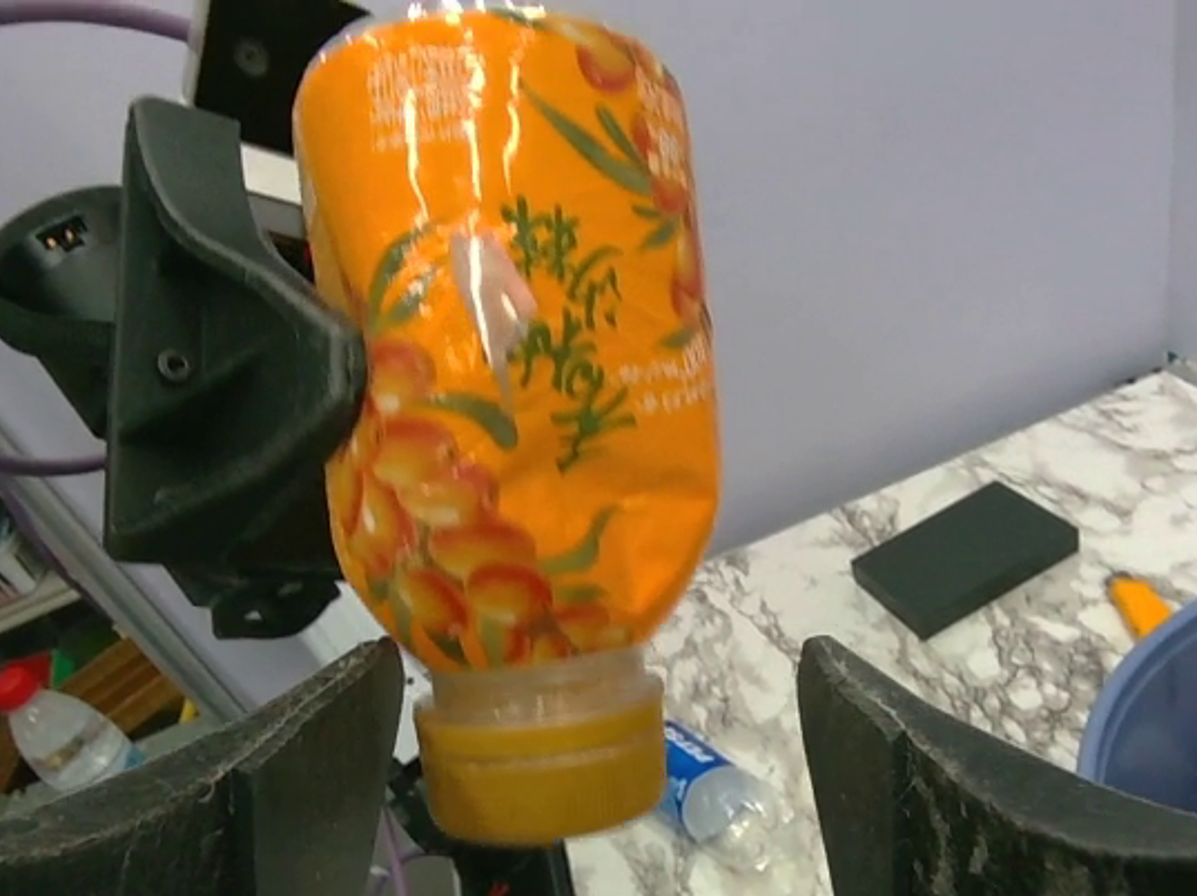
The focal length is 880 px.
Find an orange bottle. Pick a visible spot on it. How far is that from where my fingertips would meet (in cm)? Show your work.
Where the fingertips would meet: pixel (596, 656), depth ≈ 14.9 cm
Orange bottle: pixel (493, 157), depth ≈ 11.3 cm
Forward = object depth − fingertip depth = 11.3 − 14.9 = -3.6 cm
Right of the fingertips ≈ -1.2 cm
Down from the fingertips ≈ -6.9 cm
Total distance = √(forward² + right² + down²) = √((-3.6)² + (-1.2)² + (-6.9)²) = 7.9 cm
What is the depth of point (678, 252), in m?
0.126
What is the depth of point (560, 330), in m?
0.115
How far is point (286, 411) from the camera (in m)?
0.130
